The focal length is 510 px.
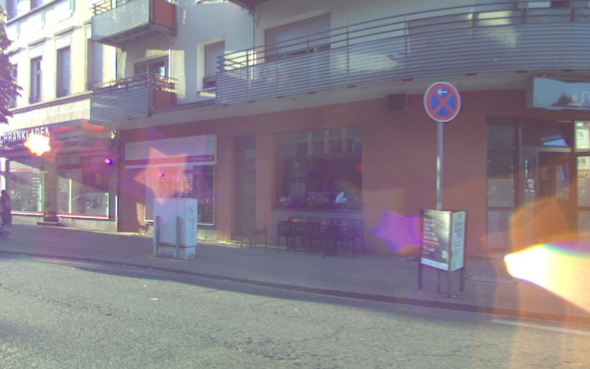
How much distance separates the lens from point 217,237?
15366 mm

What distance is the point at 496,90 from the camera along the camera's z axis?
11938mm

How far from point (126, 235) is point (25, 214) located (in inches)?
326

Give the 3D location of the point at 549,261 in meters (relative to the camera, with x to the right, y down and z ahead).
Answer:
(5.14, 1.54, 11.40)

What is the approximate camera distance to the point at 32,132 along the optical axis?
19172 millimetres

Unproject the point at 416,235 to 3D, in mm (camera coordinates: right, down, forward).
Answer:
(2708, 1138, 12161)

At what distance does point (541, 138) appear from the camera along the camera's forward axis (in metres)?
12.6

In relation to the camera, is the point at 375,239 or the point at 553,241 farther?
the point at 553,241

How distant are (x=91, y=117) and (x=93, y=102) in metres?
2.75

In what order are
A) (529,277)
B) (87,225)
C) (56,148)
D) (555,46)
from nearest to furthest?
(529,277), (555,46), (56,148), (87,225)

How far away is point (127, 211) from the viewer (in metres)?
17.8

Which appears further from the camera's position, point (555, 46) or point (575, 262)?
point (575, 262)

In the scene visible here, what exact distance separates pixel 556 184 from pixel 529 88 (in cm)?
496

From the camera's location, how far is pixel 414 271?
10003 millimetres

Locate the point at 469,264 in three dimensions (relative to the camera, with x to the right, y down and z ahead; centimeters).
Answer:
(265, 120, 839)

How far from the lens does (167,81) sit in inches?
635

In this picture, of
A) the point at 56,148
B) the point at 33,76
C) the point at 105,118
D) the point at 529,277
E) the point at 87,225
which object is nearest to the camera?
the point at 529,277

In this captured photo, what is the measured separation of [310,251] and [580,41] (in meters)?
6.88

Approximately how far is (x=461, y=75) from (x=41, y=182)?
60.6ft

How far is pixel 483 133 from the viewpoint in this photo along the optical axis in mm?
11895

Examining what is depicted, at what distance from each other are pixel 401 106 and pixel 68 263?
27.8ft

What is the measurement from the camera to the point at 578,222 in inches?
507

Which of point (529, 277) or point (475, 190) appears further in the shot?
point (475, 190)
